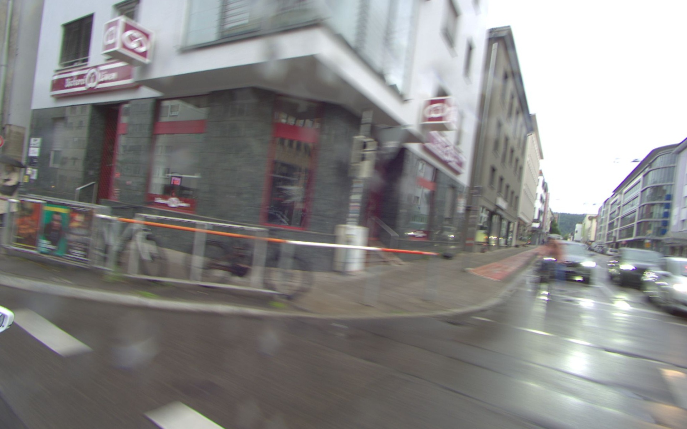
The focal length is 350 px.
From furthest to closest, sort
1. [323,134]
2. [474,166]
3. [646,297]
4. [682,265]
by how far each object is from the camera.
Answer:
[474,166] > [646,297] > [682,265] > [323,134]

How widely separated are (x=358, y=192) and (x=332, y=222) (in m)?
0.92

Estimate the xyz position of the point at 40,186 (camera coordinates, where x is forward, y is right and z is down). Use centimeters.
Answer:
(1328, -1145, -137)

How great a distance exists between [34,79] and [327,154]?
659 inches

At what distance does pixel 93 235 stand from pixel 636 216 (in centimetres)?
9670

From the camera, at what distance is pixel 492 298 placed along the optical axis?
834 cm

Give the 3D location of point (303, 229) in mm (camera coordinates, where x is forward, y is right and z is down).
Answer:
(8072, -955, 119)

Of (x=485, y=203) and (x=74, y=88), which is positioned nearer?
(x=74, y=88)

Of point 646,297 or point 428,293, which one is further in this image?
point 646,297

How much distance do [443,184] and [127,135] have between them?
11.6m

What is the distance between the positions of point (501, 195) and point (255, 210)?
2486cm

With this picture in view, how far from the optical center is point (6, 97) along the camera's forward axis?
52.3ft

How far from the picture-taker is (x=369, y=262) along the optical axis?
982 cm

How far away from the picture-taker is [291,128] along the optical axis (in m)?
8.03

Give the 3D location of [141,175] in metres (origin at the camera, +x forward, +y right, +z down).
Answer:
(9.87, -5.70, -1.31)

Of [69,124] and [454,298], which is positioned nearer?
[454,298]

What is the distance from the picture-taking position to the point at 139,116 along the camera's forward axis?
10026 millimetres

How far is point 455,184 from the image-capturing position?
55.0 feet

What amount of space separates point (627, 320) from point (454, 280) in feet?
12.3

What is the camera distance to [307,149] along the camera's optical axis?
14.2 meters

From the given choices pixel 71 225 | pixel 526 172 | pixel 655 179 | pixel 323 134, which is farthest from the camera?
pixel 655 179

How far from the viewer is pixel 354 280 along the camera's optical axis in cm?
757

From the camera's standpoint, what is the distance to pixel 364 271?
8.66 m
